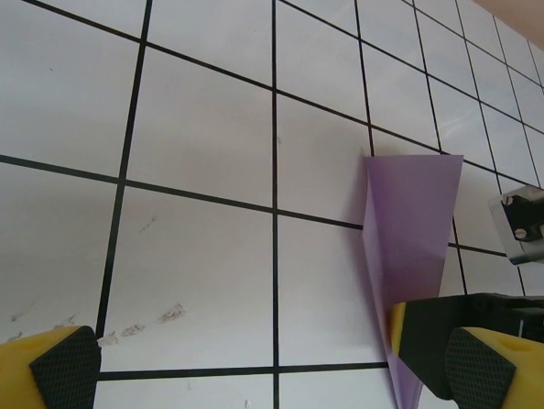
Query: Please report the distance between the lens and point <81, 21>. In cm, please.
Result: 22.0
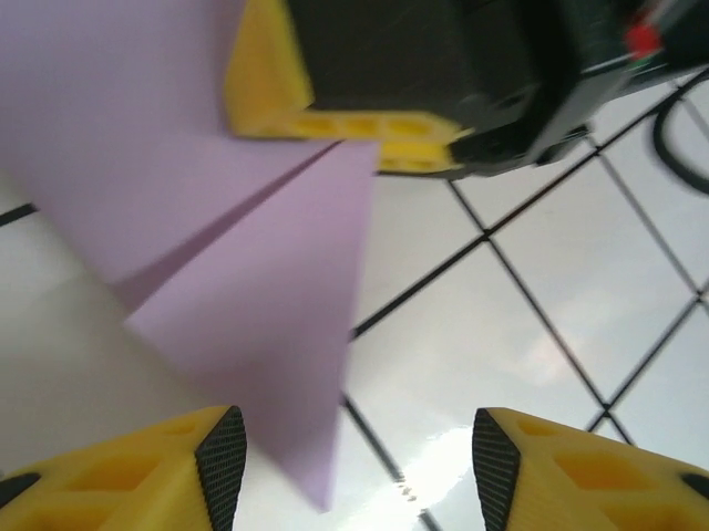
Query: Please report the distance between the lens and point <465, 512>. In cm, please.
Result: 17.1
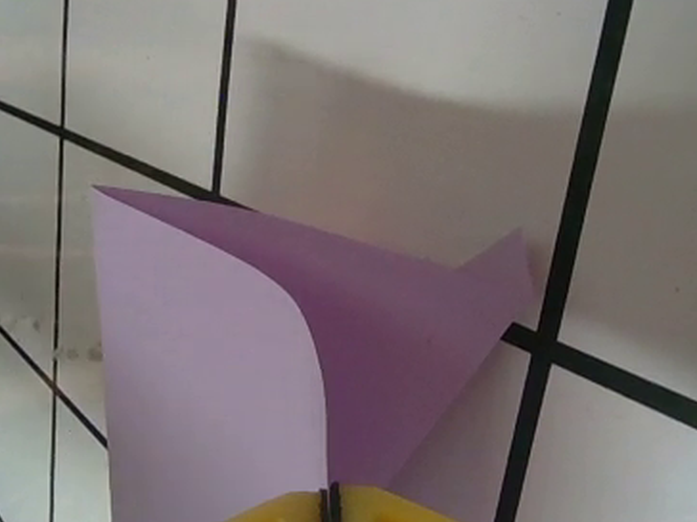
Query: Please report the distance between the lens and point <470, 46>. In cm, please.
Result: 13.0
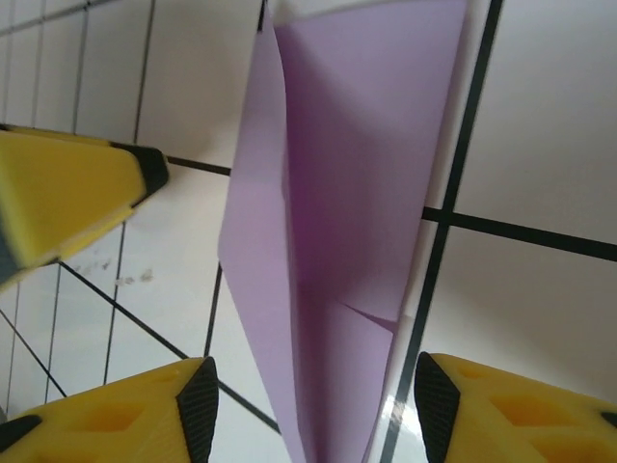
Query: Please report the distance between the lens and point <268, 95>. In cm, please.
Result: 16.4
